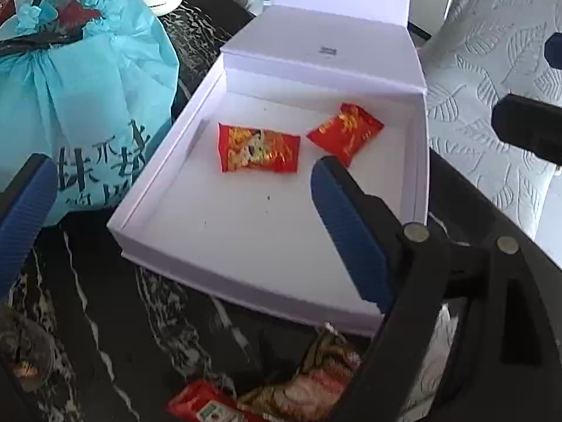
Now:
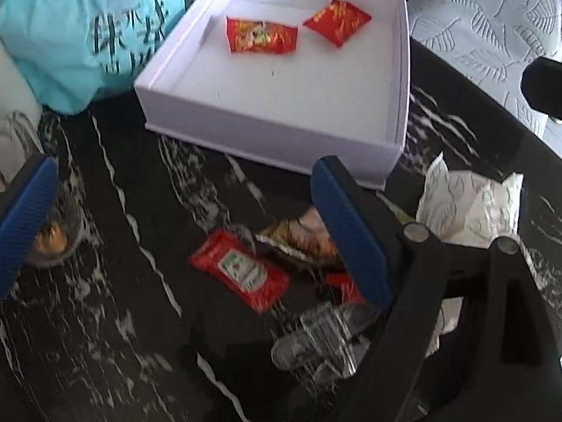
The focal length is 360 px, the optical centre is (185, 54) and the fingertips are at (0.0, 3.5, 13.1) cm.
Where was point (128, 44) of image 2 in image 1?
[100, 177]
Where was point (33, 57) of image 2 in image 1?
out of view
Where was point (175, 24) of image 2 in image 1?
[158, 144]
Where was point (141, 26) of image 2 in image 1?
[116, 157]
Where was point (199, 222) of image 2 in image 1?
[178, 367]
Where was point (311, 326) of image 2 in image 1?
out of view
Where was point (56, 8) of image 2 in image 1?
[14, 133]
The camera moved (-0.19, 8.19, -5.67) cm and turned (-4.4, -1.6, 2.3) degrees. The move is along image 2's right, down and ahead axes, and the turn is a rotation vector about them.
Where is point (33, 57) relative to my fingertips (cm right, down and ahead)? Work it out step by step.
Same point in image 1: out of view, so can't triangulate
Depth ~ 30.2 cm
Right of the camera ~ -13.7 cm
Down from the camera ~ 0.3 cm
From the fingertips = (right, down, depth) - fingertips = (-13.7, 0.3, 30.2) - (0.0, 3.5, 13.1) = (-13.7, -3.2, 17.1) cm
Between the fingers? no
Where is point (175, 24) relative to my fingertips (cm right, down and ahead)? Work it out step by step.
Same point in image 1: (158, 144)
Lens distortion: small
Corrected for the turn = (158, 144) rotated by (4.4, 1.6, -2.3) degrees = (171, 116)
Disparity in y = 116 - 24 = 92 px
Pixels from centre = 116 - 54 = 62 px
Depth = (focal length * move down - pixels from centre * move ahead) / disparity = (360 * 8.19 - 62 * (-5.67)) / 92 = (2948.4 - (-351.54)) / 92 = 3299.94 / 92 = 35.9 cm
Right of the camera = (x - centre x) * depth / focal length = (175 - 185) * 35.9 / 360 = -1.0 cm
Down from the camera = (y - centre y) * depth / focal length = (24 - 54) * 35.9 / 360 = -3.0 cm
From the fingertips = (right, down, depth) - fingertips = (-1.0, -3.0, 35.9) - (0.0, 3.5, 13.1) = (-1.0, -6.5, 22.8) cm
Between the fingers? no
